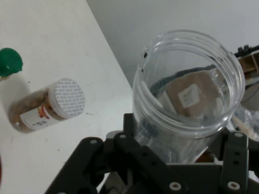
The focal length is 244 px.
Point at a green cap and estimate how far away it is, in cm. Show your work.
Pixel: (9, 61)
Edges: (11, 48), (11, 74)
Size in pixels = 74 - 48 = 26 px
Physical size ≈ 3.6 cm
Depth = focal length · physical size / size in pixels = 244 · 3.6 / 26 = 33.8 cm
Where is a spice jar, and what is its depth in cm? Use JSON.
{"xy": [48, 107], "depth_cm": 37.3}
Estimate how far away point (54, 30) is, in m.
0.588
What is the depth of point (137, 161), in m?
0.109
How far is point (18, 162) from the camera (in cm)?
41.0
